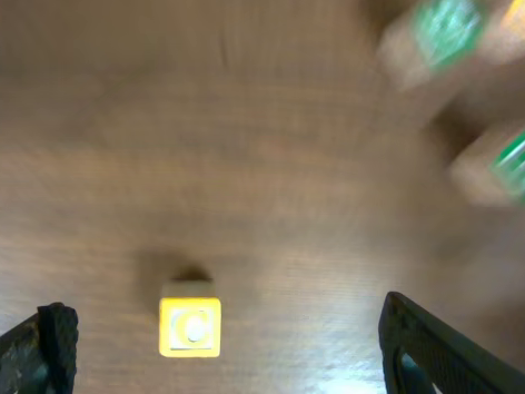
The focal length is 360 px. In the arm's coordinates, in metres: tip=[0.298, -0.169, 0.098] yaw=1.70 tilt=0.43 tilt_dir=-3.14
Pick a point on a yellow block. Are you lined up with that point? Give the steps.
Yellow block: pixel (189, 315)
Going straight down, the gripper lands at: (203, 248)
Error right in the image ≈ -0.007 m
Error up in the image ≈ -0.027 m
Image right, in the arm's axes = (cos(yaw), sin(yaw)) = (cos(1.70), sin(1.70)) = (-0.129, 0.992)
Image up, in the arm's axes = (-sin(yaw), cos(yaw)) = (-0.992, -0.129)
Move = error right · image right + error up · image up = -0.007 · (-0.129, 0.992) + (-0.027) · (-0.992, -0.129) = (0.028, -0.003) m
New position = tip + move = (0.298, -0.169) + (0.028, -0.003) = (0.326, -0.172) m
Distance to move = √(0.028² + (-0.003)²) = 0.028 m
Lined up (within 0.02 m)? 0.028 ≥ 0.02, so no
